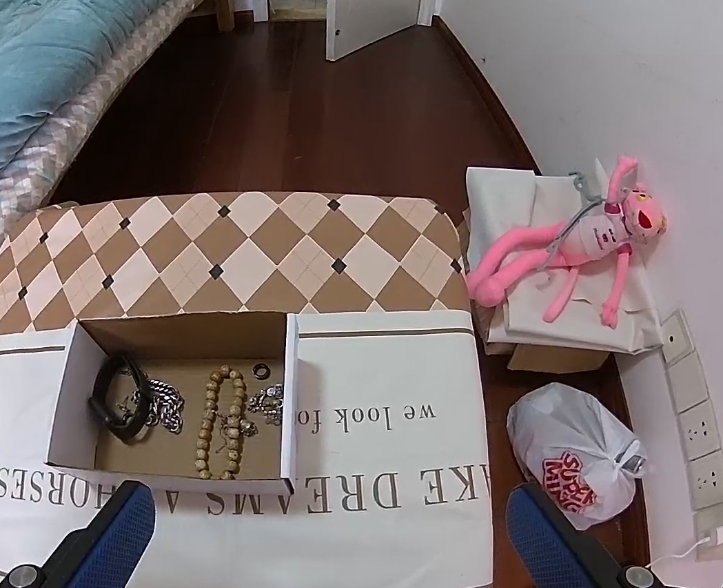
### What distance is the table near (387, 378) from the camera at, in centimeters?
36.1 centimeters.

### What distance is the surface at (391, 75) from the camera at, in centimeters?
161.1 centimeters.

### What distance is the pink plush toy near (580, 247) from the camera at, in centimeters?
76.5 centimeters.

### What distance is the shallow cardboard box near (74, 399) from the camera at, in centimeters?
27.1 centimeters.

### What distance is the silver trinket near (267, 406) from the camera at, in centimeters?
33.3 centimeters.

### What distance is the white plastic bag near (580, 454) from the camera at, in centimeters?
61.7 centimeters.

